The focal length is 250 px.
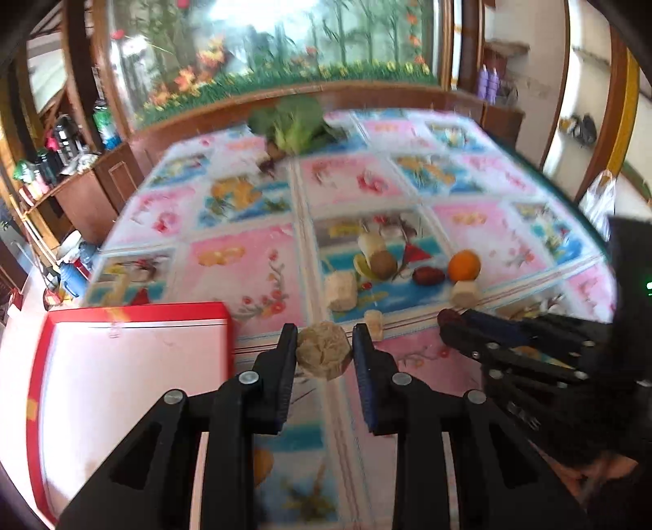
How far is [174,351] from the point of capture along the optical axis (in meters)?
0.167

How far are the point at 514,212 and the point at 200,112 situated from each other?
122.2cm

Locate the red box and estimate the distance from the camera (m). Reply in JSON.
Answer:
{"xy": [138, 312], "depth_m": 0.166}

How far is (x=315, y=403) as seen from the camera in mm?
148

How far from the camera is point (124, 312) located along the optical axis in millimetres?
164

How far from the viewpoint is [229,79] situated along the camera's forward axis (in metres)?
0.870

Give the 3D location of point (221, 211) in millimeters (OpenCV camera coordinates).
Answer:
(-127, -71, 287)

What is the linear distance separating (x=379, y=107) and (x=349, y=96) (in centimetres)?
16.6

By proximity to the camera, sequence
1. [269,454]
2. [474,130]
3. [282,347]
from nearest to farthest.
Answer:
1. [282,347]
2. [269,454]
3. [474,130]

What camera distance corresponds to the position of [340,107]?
1.030 m

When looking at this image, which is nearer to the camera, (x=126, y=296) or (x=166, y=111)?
(x=126, y=296)

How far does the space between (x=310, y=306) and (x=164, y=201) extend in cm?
29.4

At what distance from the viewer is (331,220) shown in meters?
0.261

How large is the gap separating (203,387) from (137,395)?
6.4cm

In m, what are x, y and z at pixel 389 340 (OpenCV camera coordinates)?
(0.049, 0.053, 0.175)

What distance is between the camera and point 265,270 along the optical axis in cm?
22.4

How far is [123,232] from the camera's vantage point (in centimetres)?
27.0

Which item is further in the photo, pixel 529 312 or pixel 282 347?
pixel 529 312
